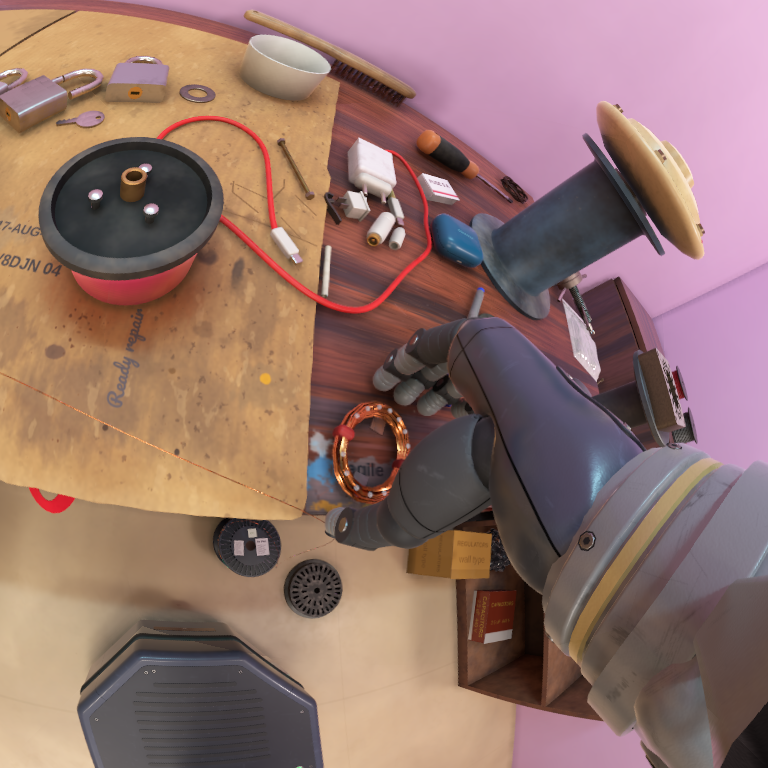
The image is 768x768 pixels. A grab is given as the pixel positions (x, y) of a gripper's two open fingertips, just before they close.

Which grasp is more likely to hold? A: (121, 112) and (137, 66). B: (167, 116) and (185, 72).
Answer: A

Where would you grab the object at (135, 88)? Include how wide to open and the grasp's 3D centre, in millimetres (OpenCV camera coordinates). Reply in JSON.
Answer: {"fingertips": [[97, 86], [176, 89]], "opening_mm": 71, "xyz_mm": [-201, -241, 168]}

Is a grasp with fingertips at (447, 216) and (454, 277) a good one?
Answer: Yes

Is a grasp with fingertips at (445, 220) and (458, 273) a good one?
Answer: Yes

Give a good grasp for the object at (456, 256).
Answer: [[424, 232], [479, 267]]

